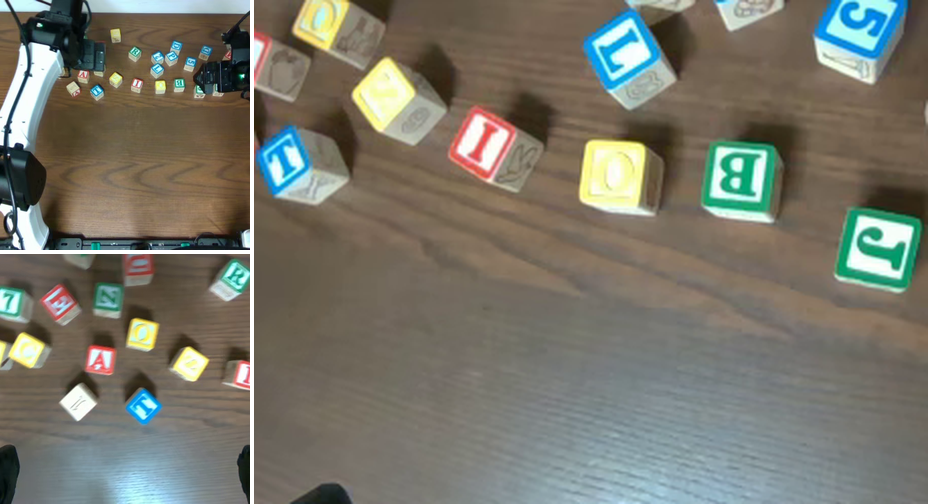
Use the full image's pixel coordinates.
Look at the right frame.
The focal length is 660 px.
The yellow-faced wooden cube located at (621, 175) measures 3.7 cm across.
